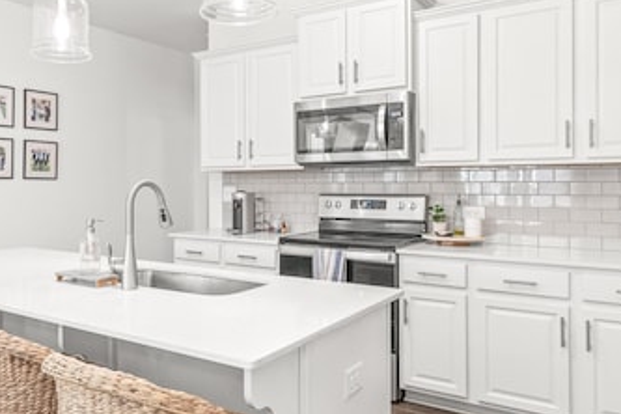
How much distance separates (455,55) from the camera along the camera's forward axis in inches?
141

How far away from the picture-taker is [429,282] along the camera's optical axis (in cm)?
339

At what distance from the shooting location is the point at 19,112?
4.40m

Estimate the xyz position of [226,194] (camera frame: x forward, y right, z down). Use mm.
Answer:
(4833, -721, -103)

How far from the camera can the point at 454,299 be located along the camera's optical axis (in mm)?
3331

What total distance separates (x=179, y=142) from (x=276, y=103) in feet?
7.93

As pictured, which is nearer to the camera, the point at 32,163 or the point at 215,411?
the point at 215,411

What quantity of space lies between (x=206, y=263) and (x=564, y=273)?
233cm

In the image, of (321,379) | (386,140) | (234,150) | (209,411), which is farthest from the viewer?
(234,150)

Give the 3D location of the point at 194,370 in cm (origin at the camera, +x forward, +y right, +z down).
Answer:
(165, -34, 47)

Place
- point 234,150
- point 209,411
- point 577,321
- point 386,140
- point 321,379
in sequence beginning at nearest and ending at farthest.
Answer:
point 209,411 < point 321,379 < point 577,321 < point 386,140 < point 234,150

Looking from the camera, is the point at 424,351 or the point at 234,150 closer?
the point at 424,351

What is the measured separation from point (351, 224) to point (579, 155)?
1467 mm

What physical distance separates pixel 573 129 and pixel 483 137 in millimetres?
444

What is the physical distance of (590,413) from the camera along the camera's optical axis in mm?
3063

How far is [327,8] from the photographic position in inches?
150

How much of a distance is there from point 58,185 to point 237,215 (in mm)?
1670

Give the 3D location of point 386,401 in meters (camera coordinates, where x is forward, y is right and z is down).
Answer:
(2.15, 0.26, 0.69)

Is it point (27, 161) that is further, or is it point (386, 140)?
point (27, 161)

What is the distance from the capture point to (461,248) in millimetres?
3560

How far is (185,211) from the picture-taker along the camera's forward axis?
640cm

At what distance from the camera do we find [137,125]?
568 cm

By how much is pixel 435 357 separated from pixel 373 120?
144 cm
